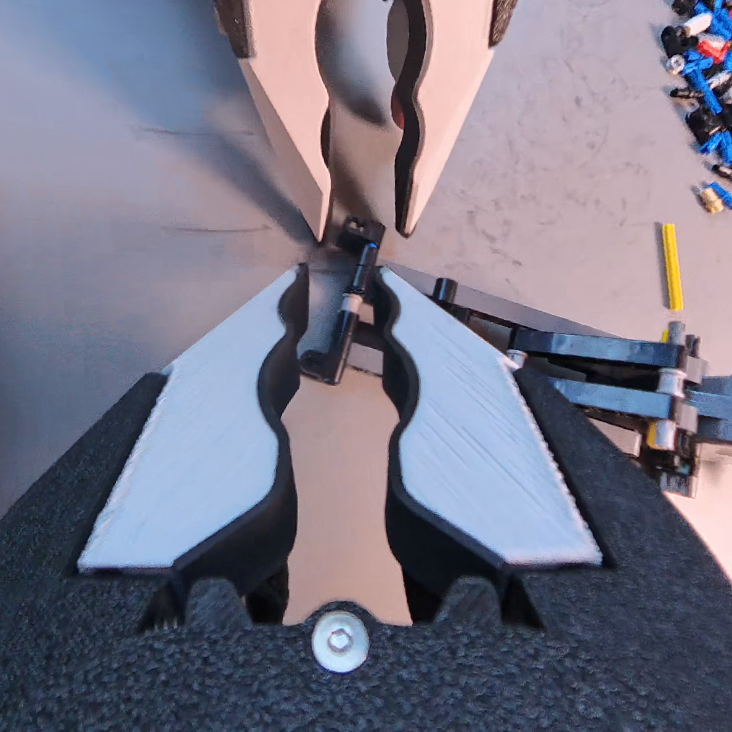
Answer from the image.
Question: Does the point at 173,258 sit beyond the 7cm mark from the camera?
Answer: Yep.

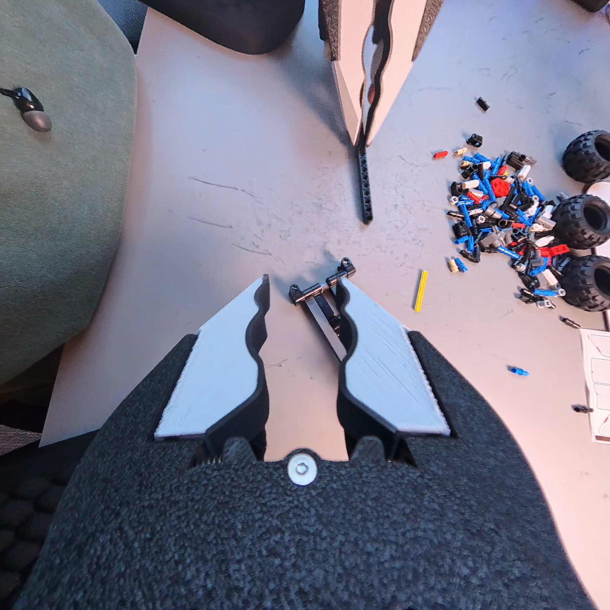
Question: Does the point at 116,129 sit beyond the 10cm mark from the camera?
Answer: Yep.

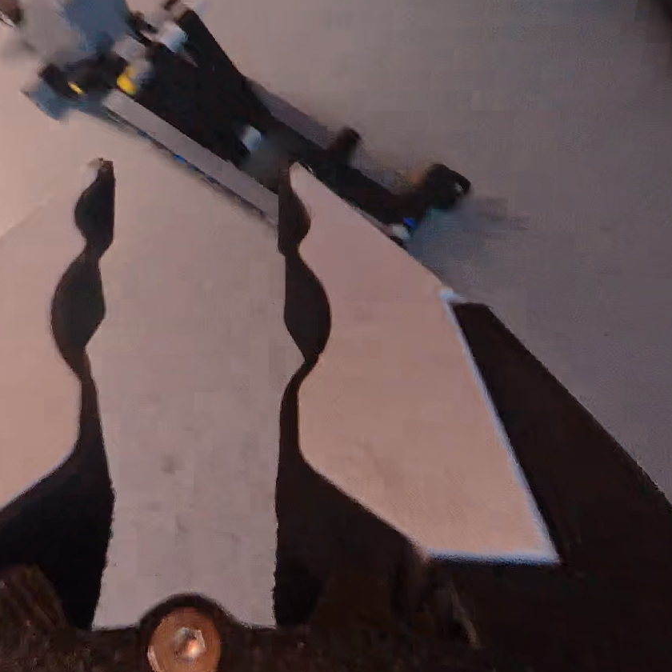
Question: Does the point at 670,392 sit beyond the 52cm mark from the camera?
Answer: Nope.

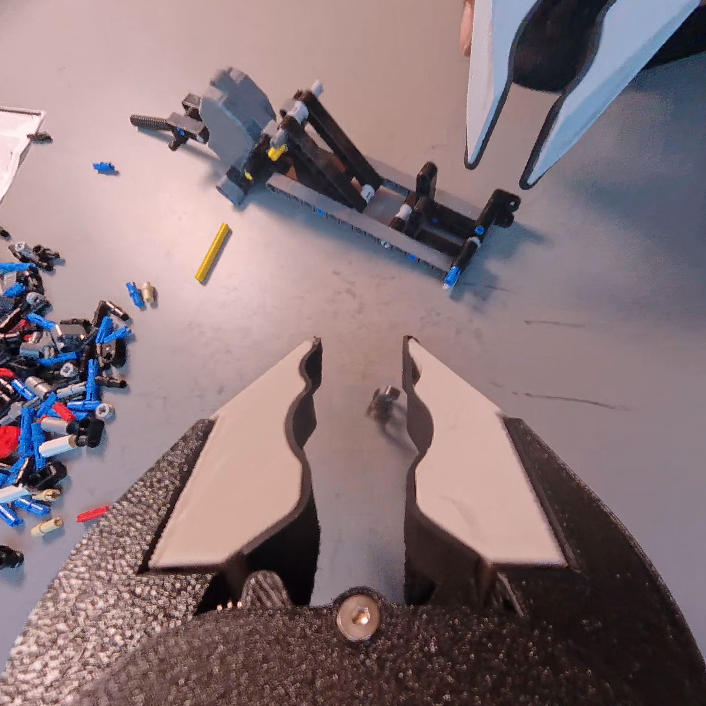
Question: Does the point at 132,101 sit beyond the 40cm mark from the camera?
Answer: Nope.

